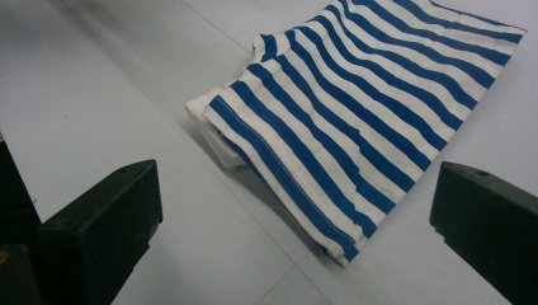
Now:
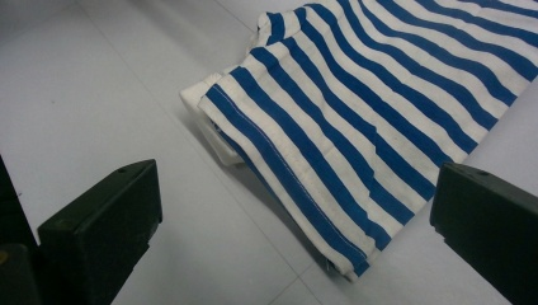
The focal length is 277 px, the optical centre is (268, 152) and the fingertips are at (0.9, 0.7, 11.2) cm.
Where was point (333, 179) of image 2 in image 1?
[323, 176]
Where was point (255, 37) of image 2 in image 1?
[251, 55]
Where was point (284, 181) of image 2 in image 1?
[280, 178]
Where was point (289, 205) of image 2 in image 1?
[285, 199]
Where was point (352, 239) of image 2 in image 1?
[341, 227]
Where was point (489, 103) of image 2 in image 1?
[454, 108]
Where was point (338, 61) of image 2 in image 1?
[324, 75]
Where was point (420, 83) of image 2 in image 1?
[396, 92]
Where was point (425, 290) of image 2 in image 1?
[409, 271]
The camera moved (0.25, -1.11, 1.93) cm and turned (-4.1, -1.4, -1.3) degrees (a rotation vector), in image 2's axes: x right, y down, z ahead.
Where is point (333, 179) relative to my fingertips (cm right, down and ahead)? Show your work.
In image 1: (323, 176)
Lens distortion: small
With the camera's turn undone = (323, 176) rotated by (4.1, 1.4, 1.3) degrees = (330, 158)
Disparity in y = 158 - 179 = -21 px
Pixels from centre = 158 - 152 = 6 px
Depth = (focal length * move down - pixels from centre * move ahead) / disparity = (277 * (-1.11) - 6 * 1.93) / (-21) = (-307.47 - 11.58) / (-21) = -319.05 / (-21) = 15.2 cm
Right of the camera = (x - centre x) * depth / focal length = (333 - 268) * 15.2 / 277 = 3.6 cm
Down from the camera = (y - centre y) * depth / focal length = (179 - 152) * 15.2 / 277 = 1.5 cm
From the fingertips = (right, down, depth) - fingertips = (3.6, 1.5, 15.2) - (0.9, 0.7, 11.2) = (2.7, 0.8, 4.0) cm
Is that point where the fingertips would close? no
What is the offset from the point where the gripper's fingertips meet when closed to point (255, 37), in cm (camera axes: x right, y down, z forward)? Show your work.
In image 1: (251, 55)
Lens distortion: small
With the camera's turn undone = (251, 55) rotated by (4.1, 1.4, 1.3) degrees = (260, 32)
Disparity in x = 260 - 255 = 5 px, too small to triangulate
Estimated depth: about 17.8 cm
Right of the camera = (x - centre x) * depth / focal length = (255 - 268) * 17.8 / 277 = -0.8 cm
Down from the camera = (y - centre y) * depth / focal length = (37 - 152) * 17.8 / 277 = -7.4 cm
From the fingertips = (right, down, depth) - fingertips = (-0.8, -7.4, 17.8) - (0.9, 0.7, 11.2) = (-1.7, -8.1, 6.6) cm
Is that point where the fingertips would close? no
